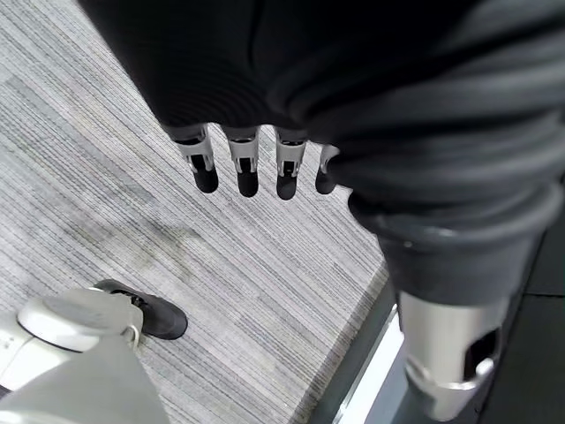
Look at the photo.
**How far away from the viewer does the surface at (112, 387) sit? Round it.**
16 cm.

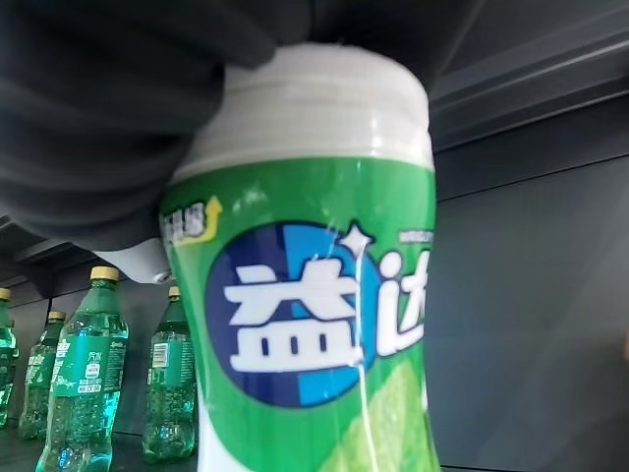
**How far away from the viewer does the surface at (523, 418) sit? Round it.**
29 cm.

